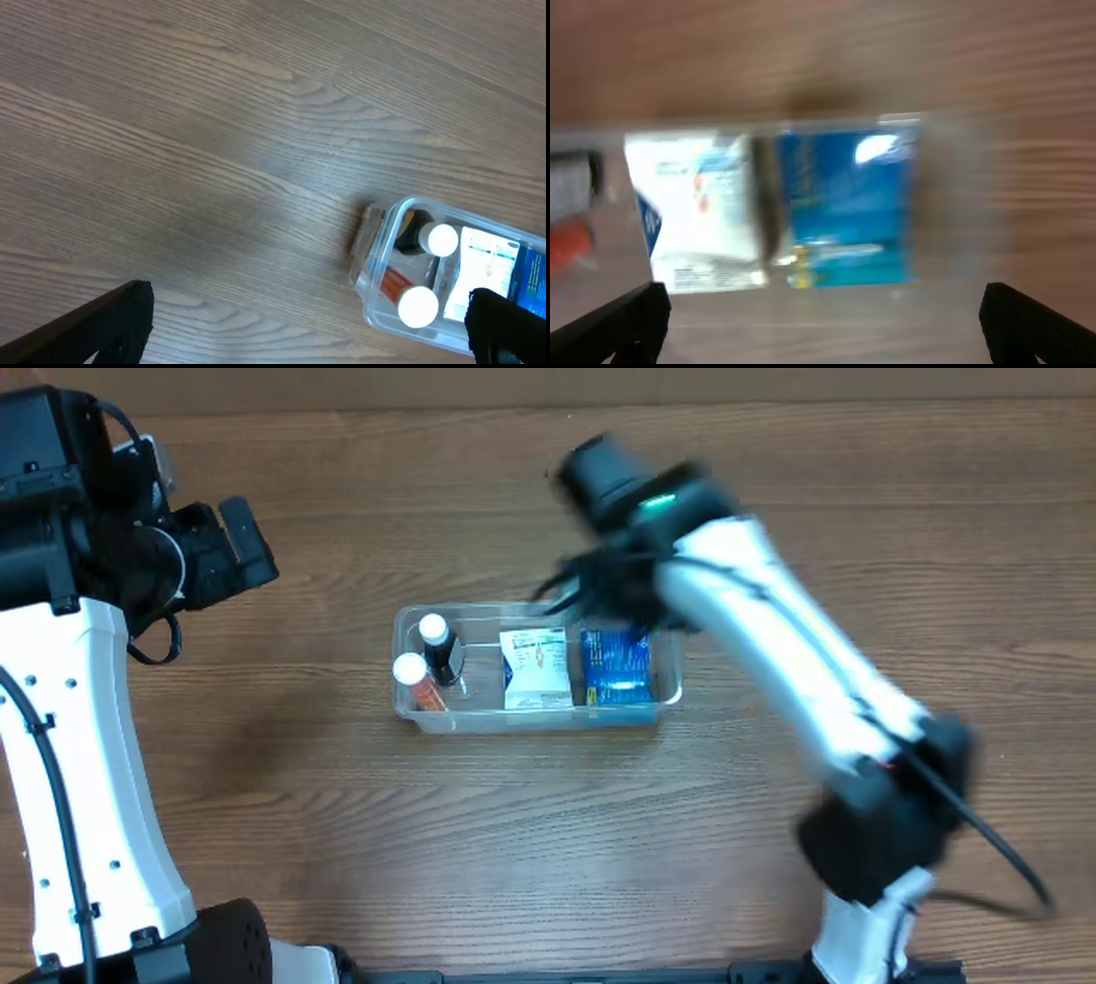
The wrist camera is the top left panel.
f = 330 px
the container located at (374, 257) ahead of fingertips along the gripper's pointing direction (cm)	19.5
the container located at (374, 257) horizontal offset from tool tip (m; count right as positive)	0.066
